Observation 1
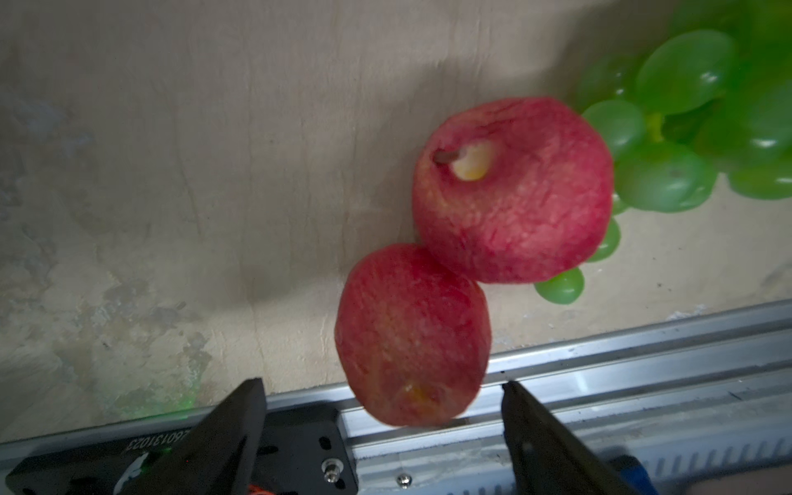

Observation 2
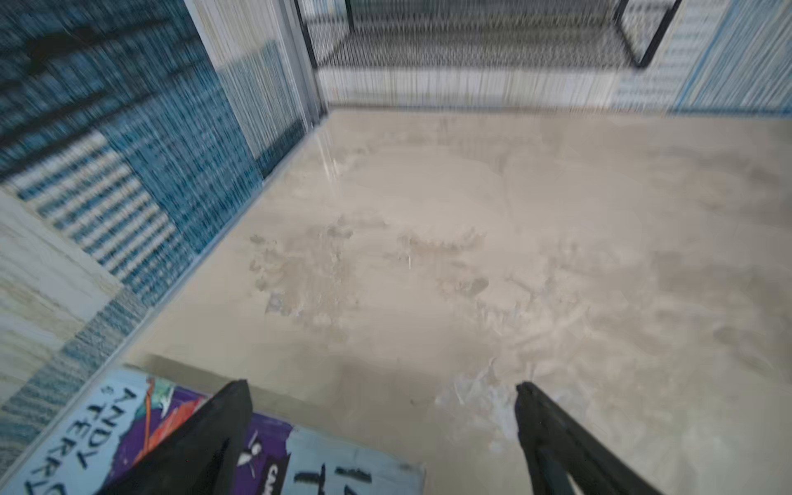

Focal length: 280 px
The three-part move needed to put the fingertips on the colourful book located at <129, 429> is 0.132 metres to the left, 0.063 metres down and 0.030 metres forward.
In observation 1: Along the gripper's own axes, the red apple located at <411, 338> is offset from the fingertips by 0.010 metres to the right, 0.026 metres up and 0.000 metres back.
